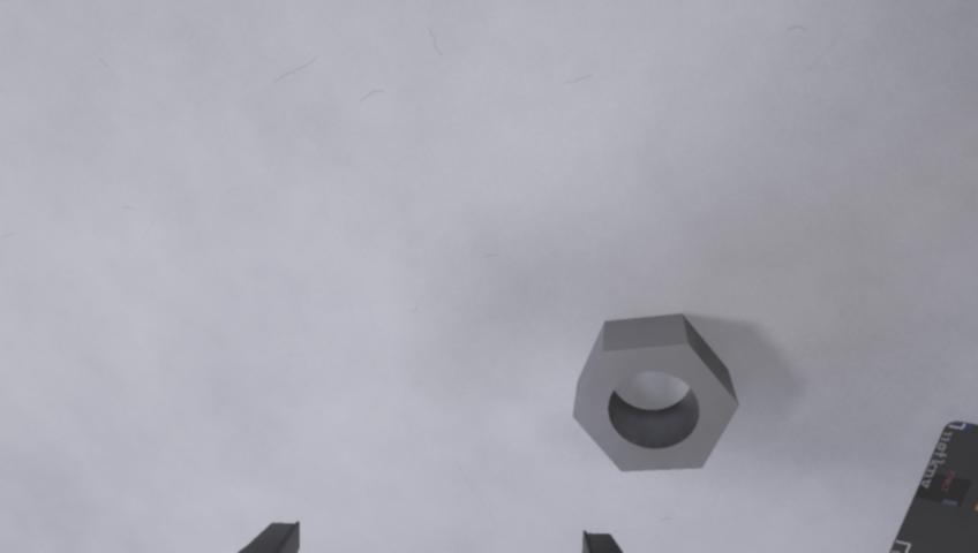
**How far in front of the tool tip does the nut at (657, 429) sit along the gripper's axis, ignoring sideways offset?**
3.8cm

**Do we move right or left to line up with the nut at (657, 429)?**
Right

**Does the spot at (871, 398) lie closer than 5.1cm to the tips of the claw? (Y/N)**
N

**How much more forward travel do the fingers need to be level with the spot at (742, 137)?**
2.4cm

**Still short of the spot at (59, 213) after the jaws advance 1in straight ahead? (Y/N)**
Y

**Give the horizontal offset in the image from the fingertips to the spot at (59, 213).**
Left 13.4cm

